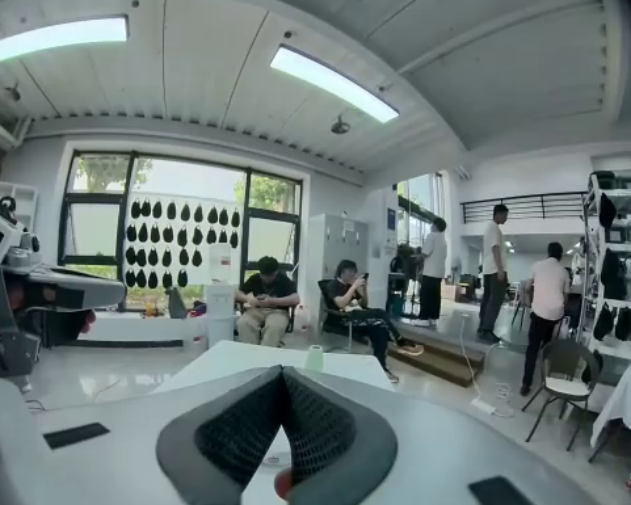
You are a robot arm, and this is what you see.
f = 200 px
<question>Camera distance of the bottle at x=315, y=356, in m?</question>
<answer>0.54</answer>
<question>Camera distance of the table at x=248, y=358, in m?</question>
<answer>0.66</answer>
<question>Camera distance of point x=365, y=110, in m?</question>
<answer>1.59</answer>
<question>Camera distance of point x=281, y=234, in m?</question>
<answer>3.15</answer>
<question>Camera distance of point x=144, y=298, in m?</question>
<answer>1.96</answer>
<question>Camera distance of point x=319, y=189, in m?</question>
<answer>3.19</answer>
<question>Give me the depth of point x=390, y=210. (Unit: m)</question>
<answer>4.19</answer>
